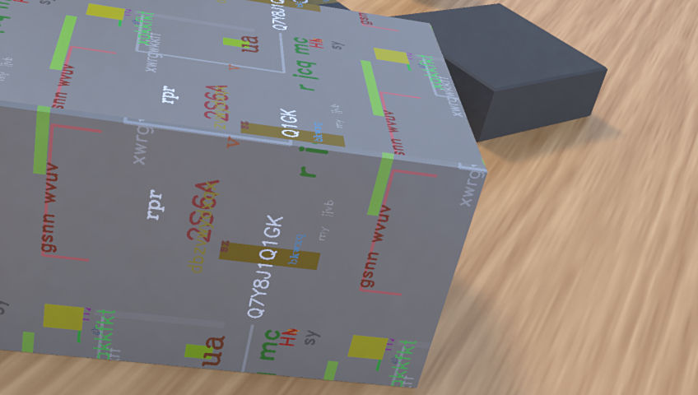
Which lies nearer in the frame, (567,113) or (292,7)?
(292,7)

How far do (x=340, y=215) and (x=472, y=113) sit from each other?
153 mm

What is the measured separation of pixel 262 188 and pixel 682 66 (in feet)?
1.011

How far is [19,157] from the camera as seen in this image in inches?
8.17

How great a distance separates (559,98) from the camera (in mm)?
383

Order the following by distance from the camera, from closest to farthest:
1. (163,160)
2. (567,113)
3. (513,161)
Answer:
1. (163,160)
2. (513,161)
3. (567,113)

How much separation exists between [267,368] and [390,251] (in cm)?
4.2

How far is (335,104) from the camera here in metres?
0.229

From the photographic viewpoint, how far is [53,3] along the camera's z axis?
0.794ft

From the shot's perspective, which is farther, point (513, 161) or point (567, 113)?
point (567, 113)

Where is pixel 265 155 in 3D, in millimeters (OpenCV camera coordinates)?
(-17, -8, 213)

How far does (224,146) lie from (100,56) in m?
0.037

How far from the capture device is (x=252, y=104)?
22.1 cm

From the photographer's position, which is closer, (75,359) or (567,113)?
(75,359)

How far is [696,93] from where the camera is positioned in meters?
0.447

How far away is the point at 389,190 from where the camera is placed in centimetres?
22.0

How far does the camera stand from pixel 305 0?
1.222 ft

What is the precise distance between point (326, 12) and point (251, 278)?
0.079 m

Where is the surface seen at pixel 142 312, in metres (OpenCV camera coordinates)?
(-0.045, 0.025, 0.231)

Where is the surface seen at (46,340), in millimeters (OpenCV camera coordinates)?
(-66, 31, 233)

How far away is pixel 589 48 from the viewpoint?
18.32 inches

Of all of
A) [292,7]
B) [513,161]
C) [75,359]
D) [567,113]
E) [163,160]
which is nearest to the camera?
[163,160]

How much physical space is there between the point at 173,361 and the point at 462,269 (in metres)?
0.095
